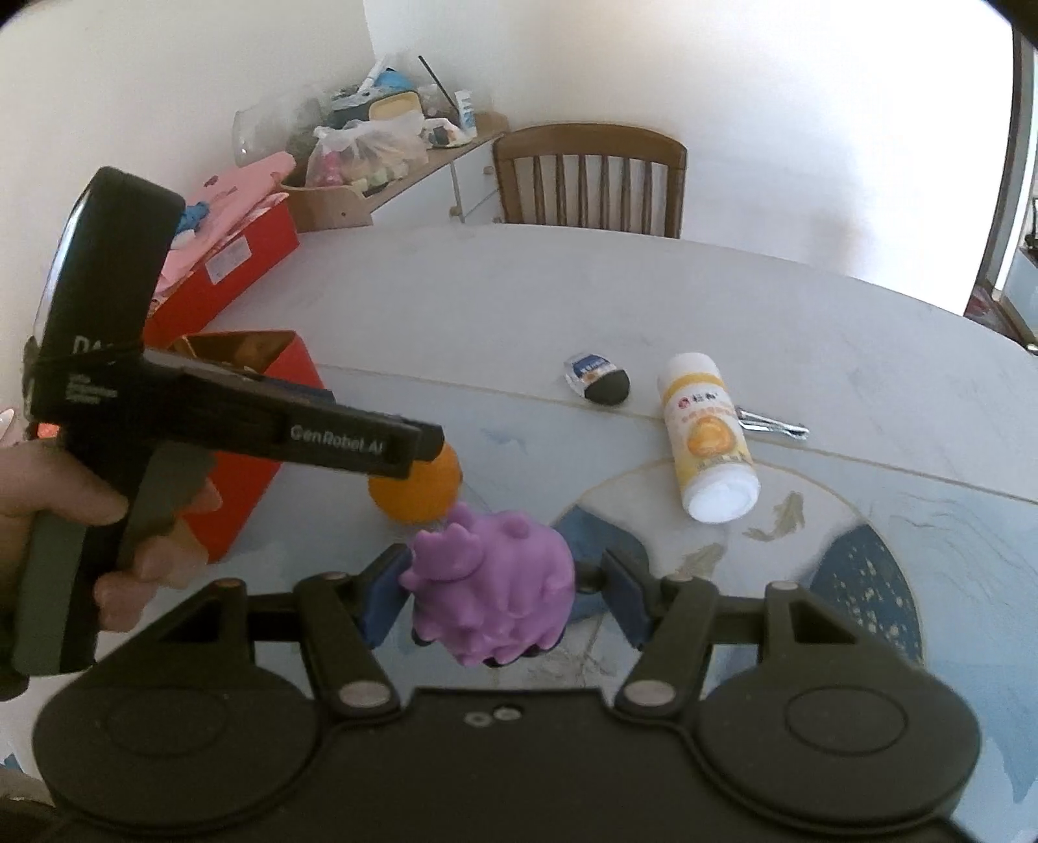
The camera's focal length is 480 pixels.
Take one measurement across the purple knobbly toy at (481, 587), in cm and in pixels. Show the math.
Real size ≈ 4.4 cm
Opposite edges: (403, 575), (573, 601)
Size in pixels = √((573 − 403)² + (601 − 575)²) = 172 px
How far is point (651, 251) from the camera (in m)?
0.49
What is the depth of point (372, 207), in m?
0.67
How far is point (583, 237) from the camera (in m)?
0.53
